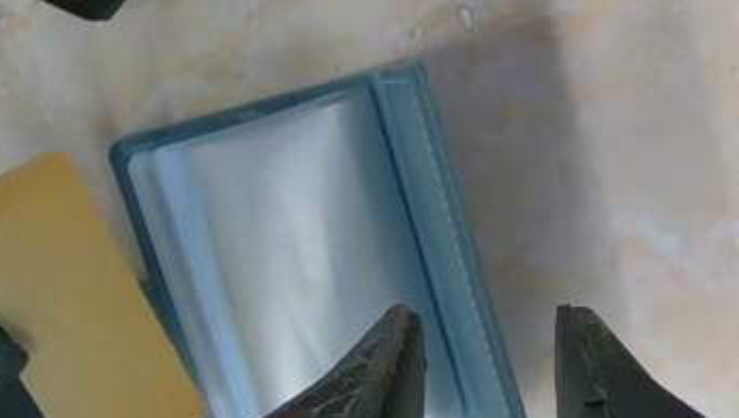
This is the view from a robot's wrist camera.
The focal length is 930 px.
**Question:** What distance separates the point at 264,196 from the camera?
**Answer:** Approximately 25.3 cm.

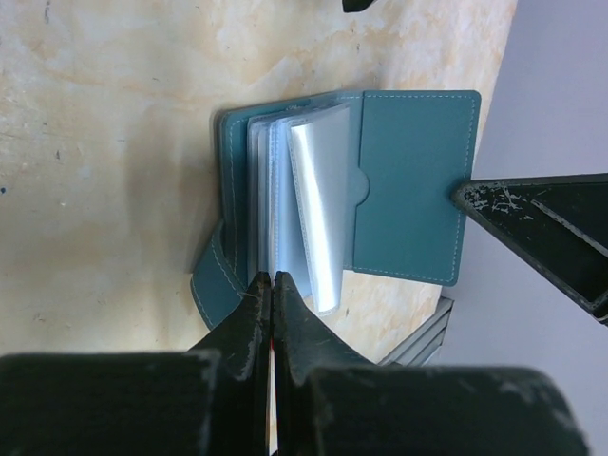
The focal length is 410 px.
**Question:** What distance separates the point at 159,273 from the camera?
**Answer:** Approximately 15.0 cm.

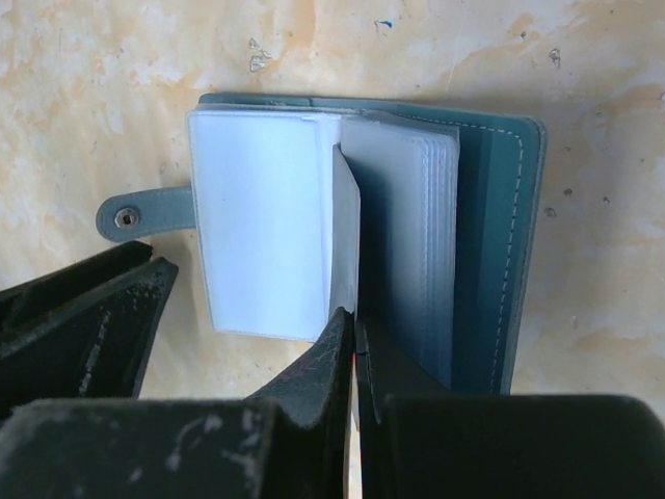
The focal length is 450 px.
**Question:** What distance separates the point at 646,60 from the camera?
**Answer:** Approximately 10.4 cm.

